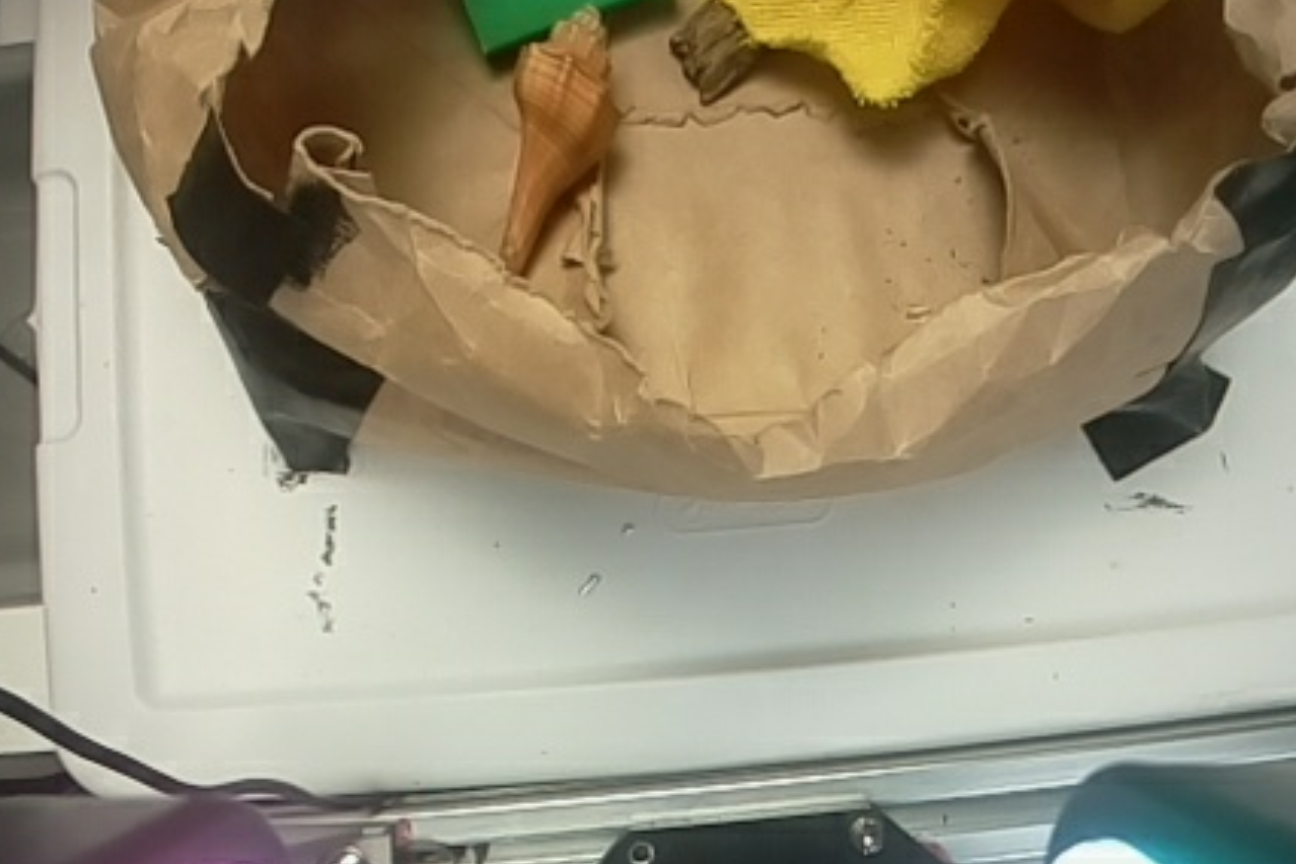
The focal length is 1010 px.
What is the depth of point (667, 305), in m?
0.289
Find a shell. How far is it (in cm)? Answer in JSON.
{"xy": [558, 135], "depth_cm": 26.3}
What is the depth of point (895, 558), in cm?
28.3
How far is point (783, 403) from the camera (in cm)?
28.5
